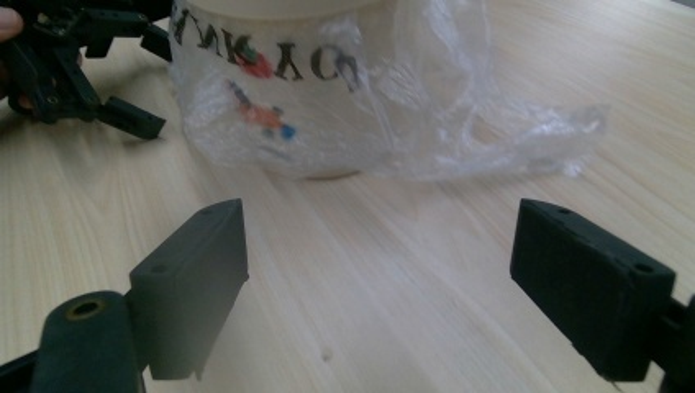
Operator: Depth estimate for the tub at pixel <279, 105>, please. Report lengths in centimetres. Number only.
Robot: 19.2
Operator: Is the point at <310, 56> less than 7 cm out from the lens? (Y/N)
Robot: N
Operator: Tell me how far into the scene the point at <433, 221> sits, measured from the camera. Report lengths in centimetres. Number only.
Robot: 22.5
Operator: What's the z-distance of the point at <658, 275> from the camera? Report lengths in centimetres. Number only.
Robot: 6.2
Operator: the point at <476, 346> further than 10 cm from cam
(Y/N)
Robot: Y
